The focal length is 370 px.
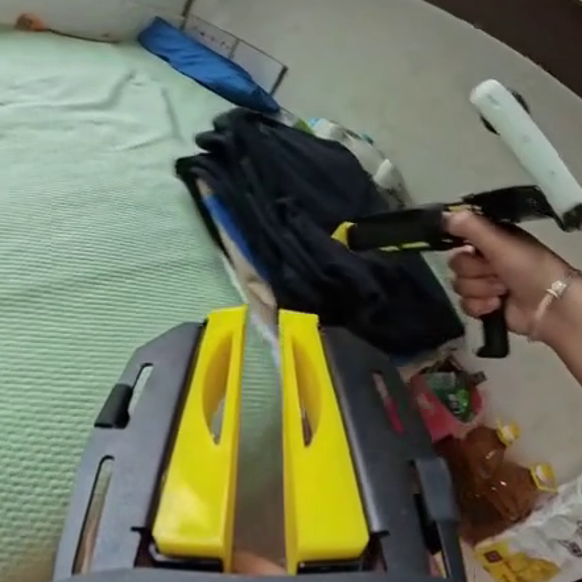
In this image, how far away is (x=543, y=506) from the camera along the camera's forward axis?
927mm

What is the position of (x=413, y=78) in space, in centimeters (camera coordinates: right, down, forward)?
(40.4, -70.0, 108.6)

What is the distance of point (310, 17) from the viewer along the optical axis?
1.234m

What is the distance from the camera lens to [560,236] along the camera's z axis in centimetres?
91.2

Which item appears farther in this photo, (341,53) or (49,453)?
(341,53)

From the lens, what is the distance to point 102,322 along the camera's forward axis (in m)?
0.347

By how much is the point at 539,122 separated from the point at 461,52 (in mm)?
322

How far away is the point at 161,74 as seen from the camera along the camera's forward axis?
1171 mm

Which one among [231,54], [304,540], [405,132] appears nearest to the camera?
[304,540]

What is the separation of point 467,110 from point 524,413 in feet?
3.176

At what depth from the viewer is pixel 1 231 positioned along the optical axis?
35.5 cm

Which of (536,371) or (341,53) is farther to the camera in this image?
(341,53)

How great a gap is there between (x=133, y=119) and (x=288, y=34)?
0.918 m

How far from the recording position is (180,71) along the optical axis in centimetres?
129.3

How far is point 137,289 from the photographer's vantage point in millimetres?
405

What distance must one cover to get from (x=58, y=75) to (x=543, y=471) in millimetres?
1851

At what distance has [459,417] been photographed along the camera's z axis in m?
0.955

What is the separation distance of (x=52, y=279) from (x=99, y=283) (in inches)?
2.11

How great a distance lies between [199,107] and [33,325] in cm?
92.8

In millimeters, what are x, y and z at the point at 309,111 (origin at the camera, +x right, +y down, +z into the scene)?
(75, -682, 1333)

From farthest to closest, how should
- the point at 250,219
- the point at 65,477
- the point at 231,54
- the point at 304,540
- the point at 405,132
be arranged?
the point at 231,54
the point at 405,132
the point at 250,219
the point at 65,477
the point at 304,540

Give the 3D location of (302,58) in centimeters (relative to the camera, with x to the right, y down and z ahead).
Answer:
(5.5, -90.2, 130.0)

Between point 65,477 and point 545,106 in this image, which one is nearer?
point 65,477
